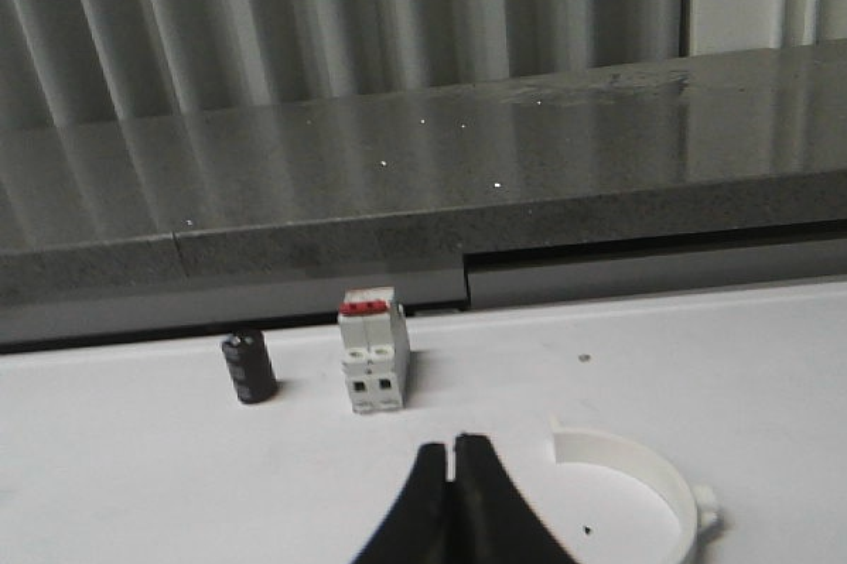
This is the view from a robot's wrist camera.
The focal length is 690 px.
- How far must the jaws travel forward to reach the level of the black capacitor? Give it in mm. Return JSON.
- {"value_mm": 346}
- Would the gripper have to move left or right to meet the black capacitor? Return JSON.
- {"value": "left"}
